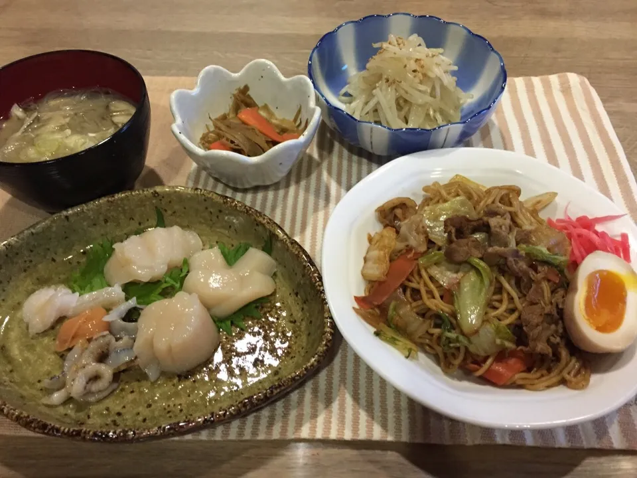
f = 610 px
Q1. So how far away from us is the scallop sashimi near x=150, y=255 in this picture, in inches? Answer in JSON.
A1. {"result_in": 14.5}

Q2. Kindly provide the distance between the blue and white striped bowl near x=434, y=33 and the scallop sashimi near x=150, y=255. Report lengths in inches. Answer in JSON.
A2. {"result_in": 10.8}

Q3. What distance separates the white flower-shaped bowl near x=219, y=103 from the camera, in inches? Answer in JSON.
A3. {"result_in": 17.5}

Q4. What distance is the blue and white striped bowl near x=434, y=33 from the camera at, in inches? Answer in JSON.
A4. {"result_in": 18.7}

Q5. how far past the point at x=524, y=364 is the point at x=519, y=178, depth-wise
Report lengths in inches. Answer in JSON.
A5. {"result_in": 2.4}

Q6. Let me check the distance from the carrot slice near x=504, y=367 to the white flower-shaped bowl near x=219, y=103. Report lengths in inches. Answer in JSON.
A6. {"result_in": 10.4}

Q7. ok so the carrot slice near x=504, y=367 and the point at x=287, y=209, which one is further away from the camera in this shot
Answer in JSON.
A7. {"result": "point at x=287, y=209"}

